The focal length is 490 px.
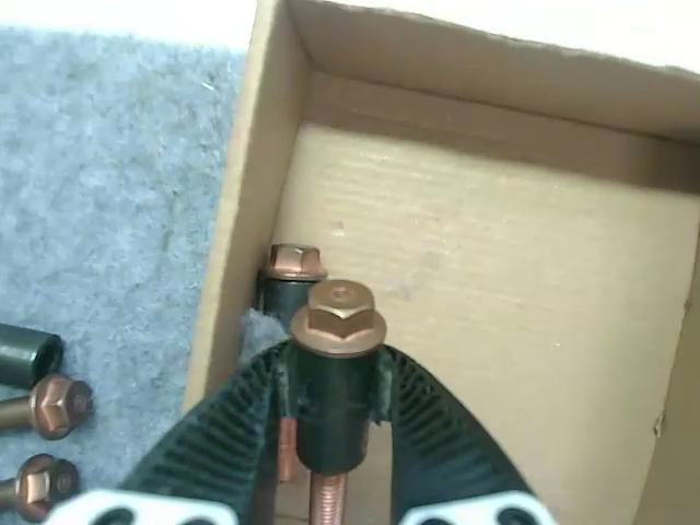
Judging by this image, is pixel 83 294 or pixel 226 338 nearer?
pixel 226 338

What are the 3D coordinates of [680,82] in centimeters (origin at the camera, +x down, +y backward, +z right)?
(-4.4, -12.0, 7.7)

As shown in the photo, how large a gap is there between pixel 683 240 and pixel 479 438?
0.386 feet

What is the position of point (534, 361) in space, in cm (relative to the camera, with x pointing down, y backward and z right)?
(3.3, -16.5, 5.7)

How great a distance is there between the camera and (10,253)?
0.16 metres

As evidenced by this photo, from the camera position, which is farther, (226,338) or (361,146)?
(361,146)

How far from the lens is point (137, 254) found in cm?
16.2

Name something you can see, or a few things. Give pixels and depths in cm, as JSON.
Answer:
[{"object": "sleeved bolt", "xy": [336, 410], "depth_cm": 11.1}]

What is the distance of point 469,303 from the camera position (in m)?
0.16

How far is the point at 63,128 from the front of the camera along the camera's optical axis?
0.16 m

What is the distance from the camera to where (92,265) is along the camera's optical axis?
16.2 centimetres

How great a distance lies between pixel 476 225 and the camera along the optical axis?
0.530 feet

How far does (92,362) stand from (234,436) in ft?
0.32

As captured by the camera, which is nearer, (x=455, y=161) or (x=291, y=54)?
(x=291, y=54)

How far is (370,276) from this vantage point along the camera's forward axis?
16.2 centimetres

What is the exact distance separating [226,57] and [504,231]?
10.6cm

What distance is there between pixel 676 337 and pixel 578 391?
3.7 cm

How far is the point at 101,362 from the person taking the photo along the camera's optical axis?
6.44 inches
